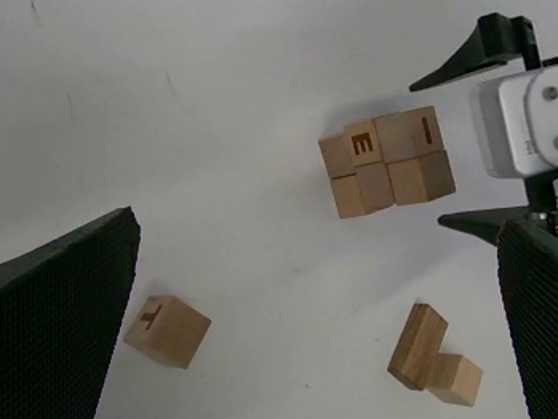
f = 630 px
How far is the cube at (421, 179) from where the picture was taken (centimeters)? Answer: About 40.3 centimeters
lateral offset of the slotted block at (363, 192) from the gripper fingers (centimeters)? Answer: Right 2.1 centimeters
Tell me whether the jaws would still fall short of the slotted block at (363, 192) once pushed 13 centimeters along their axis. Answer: Yes
